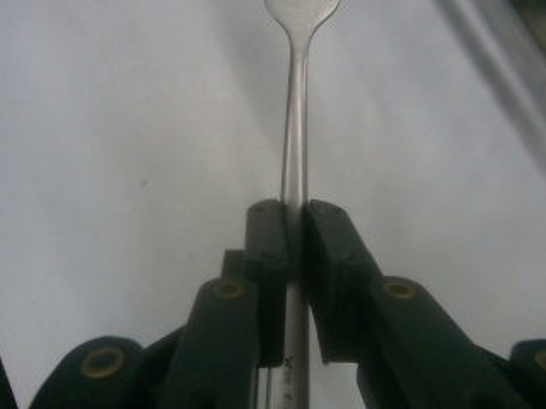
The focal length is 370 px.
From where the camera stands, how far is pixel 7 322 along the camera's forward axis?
160 mm

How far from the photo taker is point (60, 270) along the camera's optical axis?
0.160 meters

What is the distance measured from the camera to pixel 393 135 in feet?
0.506

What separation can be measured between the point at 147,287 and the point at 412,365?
12.7 cm

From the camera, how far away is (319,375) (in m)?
0.141

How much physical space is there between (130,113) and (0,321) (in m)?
0.110

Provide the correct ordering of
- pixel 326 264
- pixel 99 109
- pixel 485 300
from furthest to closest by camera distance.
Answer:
pixel 99 109 > pixel 485 300 > pixel 326 264

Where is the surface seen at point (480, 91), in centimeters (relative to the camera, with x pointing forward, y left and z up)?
(15.3, -8.4, 4.6)

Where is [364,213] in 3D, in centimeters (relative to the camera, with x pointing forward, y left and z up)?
(15.2, -3.7, -0.4)

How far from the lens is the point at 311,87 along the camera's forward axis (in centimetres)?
16.0

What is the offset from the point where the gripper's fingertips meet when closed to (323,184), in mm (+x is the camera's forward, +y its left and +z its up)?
(42, -16, 15)

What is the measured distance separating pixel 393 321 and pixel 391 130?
0.110 m

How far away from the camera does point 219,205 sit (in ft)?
0.516

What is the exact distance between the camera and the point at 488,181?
5.86 inches

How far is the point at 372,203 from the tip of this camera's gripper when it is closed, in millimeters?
53

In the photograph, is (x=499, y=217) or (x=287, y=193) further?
(x=499, y=217)

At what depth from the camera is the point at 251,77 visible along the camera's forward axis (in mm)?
163

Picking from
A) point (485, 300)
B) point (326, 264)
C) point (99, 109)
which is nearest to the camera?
point (326, 264)

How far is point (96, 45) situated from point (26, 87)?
4.0 centimetres

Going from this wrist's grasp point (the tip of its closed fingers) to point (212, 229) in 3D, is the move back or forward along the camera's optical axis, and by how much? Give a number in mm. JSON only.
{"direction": "forward", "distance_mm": 44}

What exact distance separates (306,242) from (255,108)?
0.290ft

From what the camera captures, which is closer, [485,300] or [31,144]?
[485,300]

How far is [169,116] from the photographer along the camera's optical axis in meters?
0.164

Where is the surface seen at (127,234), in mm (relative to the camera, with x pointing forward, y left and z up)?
(160, 64, -13)

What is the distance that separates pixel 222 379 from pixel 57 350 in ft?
0.473

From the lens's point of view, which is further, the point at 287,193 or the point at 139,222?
the point at 139,222

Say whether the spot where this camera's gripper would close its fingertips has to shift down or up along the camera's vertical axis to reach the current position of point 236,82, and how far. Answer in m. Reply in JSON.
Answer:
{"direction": "up", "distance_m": 0.060}
